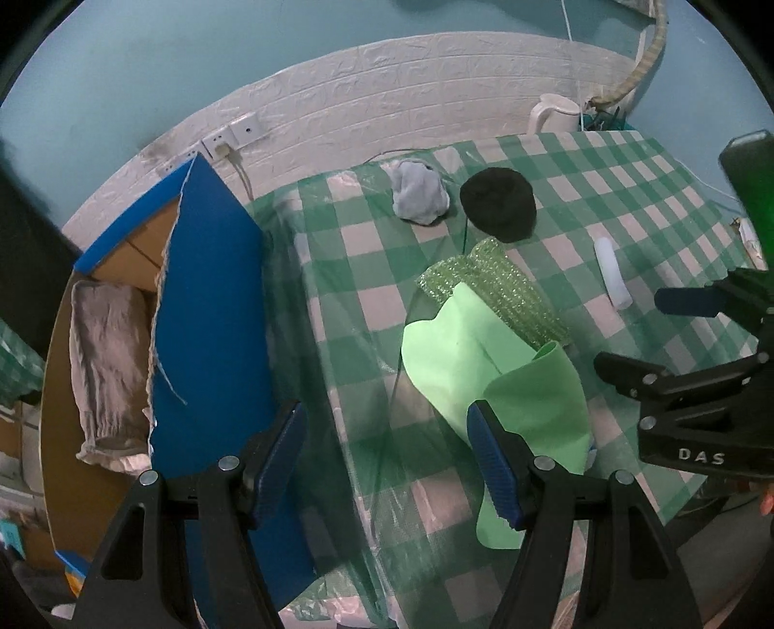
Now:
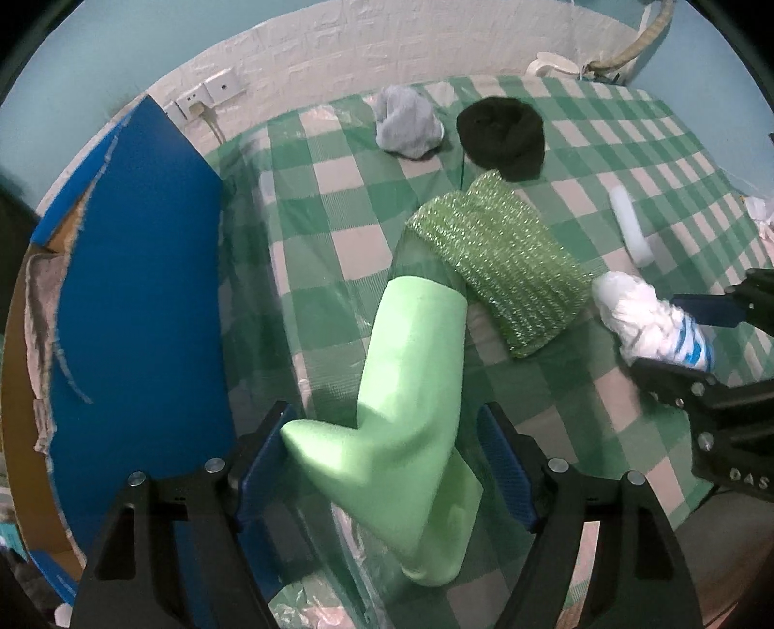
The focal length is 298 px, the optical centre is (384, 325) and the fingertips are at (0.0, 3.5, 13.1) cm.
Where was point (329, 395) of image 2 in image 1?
[357, 421]
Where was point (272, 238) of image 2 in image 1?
[309, 294]
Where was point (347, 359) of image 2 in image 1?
[371, 393]
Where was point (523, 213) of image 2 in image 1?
[512, 275]
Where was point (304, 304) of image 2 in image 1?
[336, 349]
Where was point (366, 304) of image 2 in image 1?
[386, 350]
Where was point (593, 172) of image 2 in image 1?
[581, 225]
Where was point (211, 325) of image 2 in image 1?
[260, 362]
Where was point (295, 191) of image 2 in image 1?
[327, 253]
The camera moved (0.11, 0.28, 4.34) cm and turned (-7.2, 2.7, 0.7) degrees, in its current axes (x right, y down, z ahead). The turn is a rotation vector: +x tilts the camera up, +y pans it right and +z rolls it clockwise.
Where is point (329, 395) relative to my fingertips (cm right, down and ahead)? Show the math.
In image 1: (357, 421)
Lens distortion: small
Without the rotation = (357, 421) rotated by (7.2, -2.7, -0.7) degrees = (345, 382)
Disparity in x = 345 − 329 = 16 px
Pixels from centre = 345 − 384 = -39 px
Depth = (focal length × move right − pixels from centre × move ahead) ÷ disparity = (298 × 0.11 − (-39) × 4.34) ÷ 16 = (32.78 − (-169.26)) ÷ 16 = 202.04 ÷ 16 = 12.6 cm
Right of the camera ≈ -2.4 cm
Down from the camera ≈ 3.1 cm
From the fingertips = (right, down, depth) − fingertips = (-2.4, 3.1, 12.6) − (0.0, 3.5, 13.1) = (-2.4, -0.4, -0.5) cm
Is that point where the fingertips would close? maybe
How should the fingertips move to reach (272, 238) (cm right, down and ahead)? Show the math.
In image 1: (309, 294)
Lens distortion: too large to triangulate
Estimated depth ≈ 16.1 cm
Right of the camera ≈ -6.6 cm
Down from the camera ≈ -5.2 cm
From the fingertips = (right, down, depth) − fingertips = (-6.6, -5.2, 16.1) − (0.0, 3.5, 13.1) = (-6.6, -8.7, 3.0) cm
Is that point where the fingertips would close? no
